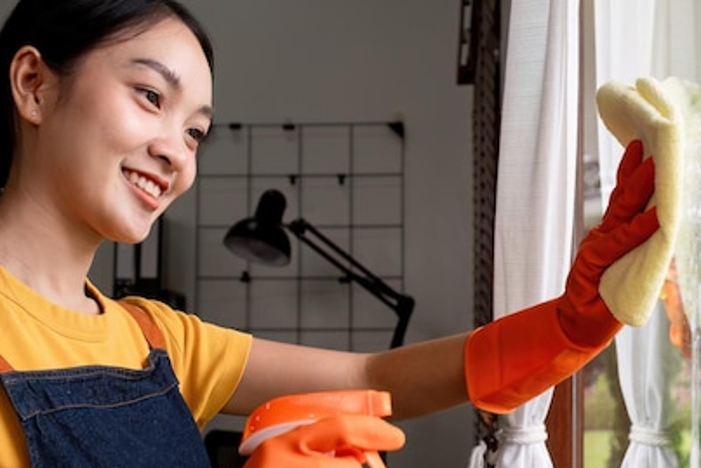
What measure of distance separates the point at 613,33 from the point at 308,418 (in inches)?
35.4

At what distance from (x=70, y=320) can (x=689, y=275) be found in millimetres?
738

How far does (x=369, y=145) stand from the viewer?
160 inches

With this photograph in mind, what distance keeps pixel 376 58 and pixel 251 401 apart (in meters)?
2.91

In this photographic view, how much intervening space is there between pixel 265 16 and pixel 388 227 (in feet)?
2.79

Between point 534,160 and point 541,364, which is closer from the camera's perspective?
point 541,364

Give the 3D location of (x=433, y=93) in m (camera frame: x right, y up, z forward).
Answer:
(0.28, 0.48, 4.04)

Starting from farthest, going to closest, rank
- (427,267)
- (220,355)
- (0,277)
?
(427,267), (220,355), (0,277)

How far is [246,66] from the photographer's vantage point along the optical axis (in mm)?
4122

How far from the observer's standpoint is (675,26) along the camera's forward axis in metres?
1.48

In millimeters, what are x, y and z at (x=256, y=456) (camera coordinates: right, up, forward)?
(-60, -141, 753)

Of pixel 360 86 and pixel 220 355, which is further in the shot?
pixel 360 86

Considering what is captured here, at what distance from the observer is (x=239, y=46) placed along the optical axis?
13.5 feet

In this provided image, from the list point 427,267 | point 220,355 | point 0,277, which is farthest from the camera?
point 427,267

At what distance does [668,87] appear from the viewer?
109 centimetres

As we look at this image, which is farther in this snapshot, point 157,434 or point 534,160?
point 534,160

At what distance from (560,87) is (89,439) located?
73 cm

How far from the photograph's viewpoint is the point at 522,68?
1480 millimetres

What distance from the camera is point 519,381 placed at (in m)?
1.16

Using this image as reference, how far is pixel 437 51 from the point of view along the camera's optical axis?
4.05 m

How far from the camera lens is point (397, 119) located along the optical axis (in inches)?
159

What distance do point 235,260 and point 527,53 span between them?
8.85 feet

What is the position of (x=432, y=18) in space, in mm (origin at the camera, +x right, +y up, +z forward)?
(278, 733, 4059)
